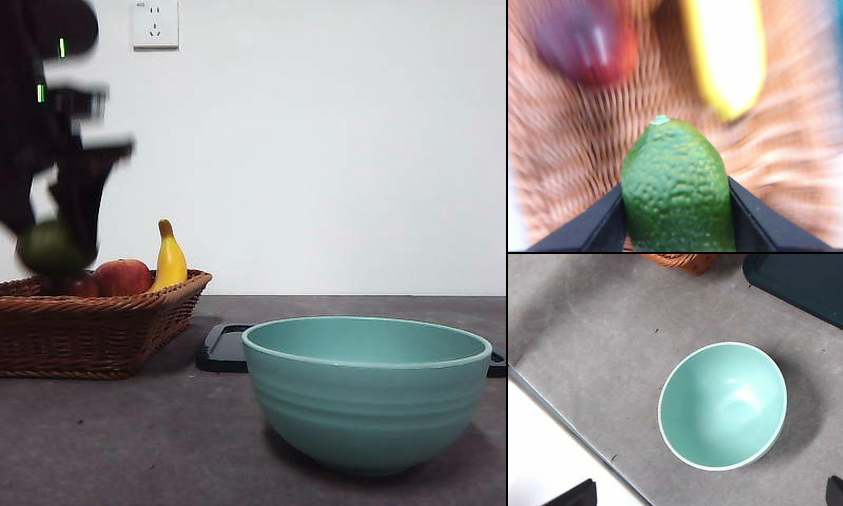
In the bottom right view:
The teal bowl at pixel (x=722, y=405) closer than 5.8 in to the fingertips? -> No
